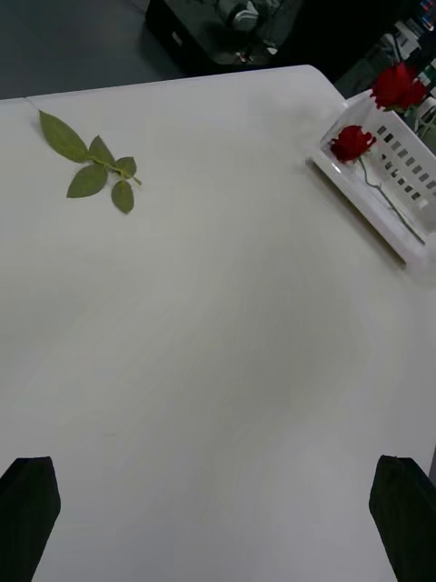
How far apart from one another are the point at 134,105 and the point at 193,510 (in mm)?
540

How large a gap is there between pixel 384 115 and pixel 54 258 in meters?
0.822

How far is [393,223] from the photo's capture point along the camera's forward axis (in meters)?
0.787

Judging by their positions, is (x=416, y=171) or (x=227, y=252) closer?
(x=227, y=252)

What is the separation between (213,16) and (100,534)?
2660mm

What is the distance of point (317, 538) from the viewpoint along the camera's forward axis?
36.8 centimetres

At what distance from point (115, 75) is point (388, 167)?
5.037 ft

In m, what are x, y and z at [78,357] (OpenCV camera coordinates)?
(-0.129, 0.063, 0.333)

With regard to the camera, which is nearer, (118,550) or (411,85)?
(118,550)

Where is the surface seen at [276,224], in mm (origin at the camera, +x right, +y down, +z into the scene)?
(98, -109, 579)

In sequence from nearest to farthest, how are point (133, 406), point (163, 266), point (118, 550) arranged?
1. point (118, 550)
2. point (133, 406)
3. point (163, 266)

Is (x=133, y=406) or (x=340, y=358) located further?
(x=340, y=358)

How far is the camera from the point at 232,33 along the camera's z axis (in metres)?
2.184

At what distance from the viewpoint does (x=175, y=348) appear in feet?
1.272

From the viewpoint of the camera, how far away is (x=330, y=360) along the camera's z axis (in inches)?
19.56

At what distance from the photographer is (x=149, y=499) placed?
0.308 meters

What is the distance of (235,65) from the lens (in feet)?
6.594

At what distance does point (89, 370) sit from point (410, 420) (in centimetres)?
46.4

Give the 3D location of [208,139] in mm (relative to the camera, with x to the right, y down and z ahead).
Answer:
(-13, -253, 593)

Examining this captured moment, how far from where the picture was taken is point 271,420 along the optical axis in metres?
0.406

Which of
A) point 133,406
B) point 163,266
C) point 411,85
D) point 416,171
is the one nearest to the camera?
point 133,406

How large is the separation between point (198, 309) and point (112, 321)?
4.13 inches

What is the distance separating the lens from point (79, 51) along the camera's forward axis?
5.737 ft
